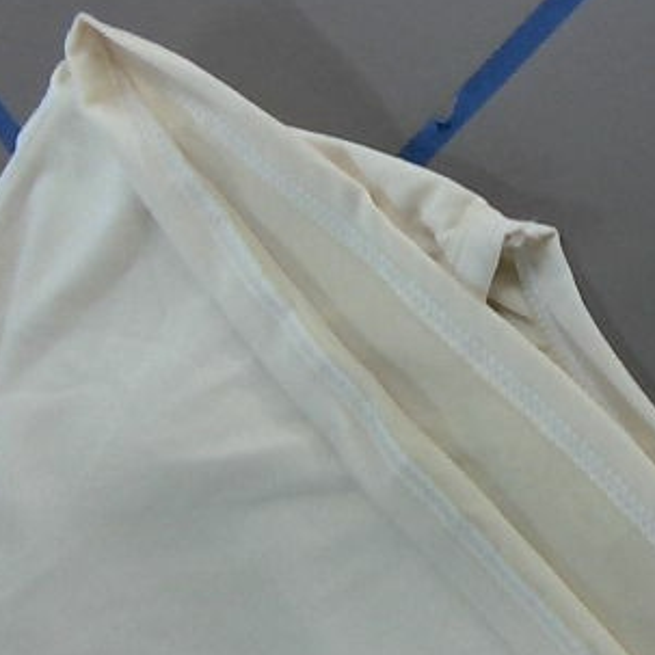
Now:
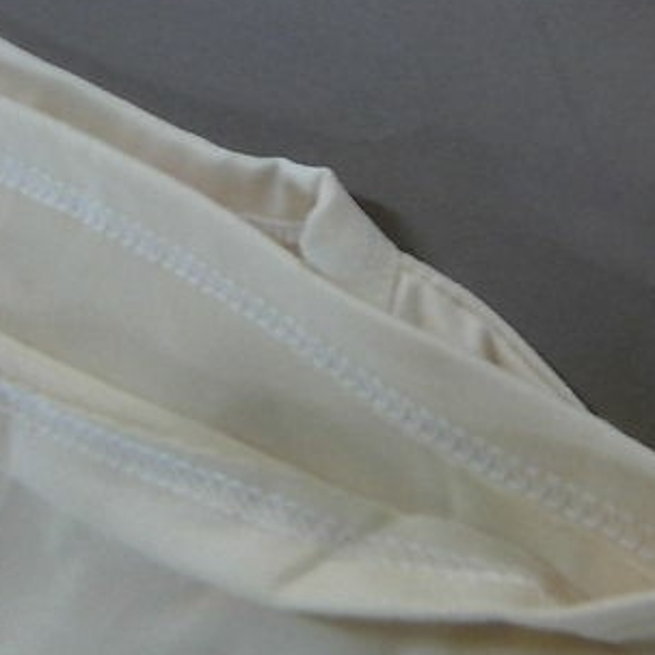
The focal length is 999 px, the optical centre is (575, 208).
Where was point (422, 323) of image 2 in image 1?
out of view
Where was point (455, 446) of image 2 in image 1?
out of view
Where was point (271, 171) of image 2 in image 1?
out of view
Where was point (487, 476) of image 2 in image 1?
out of view
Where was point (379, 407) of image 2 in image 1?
out of view
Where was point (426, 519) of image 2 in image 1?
out of view
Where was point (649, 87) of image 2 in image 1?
out of view
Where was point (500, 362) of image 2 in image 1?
out of view
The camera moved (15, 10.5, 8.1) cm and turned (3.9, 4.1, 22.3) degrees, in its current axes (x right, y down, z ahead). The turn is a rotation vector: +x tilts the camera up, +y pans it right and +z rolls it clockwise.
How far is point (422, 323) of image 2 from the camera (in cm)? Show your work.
Same point in image 1: out of view, so can't triangulate
Depth ~ 18.0 cm
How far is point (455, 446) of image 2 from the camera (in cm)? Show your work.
Same point in image 1: out of view, so can't triangulate
Depth ~ 17.5 cm
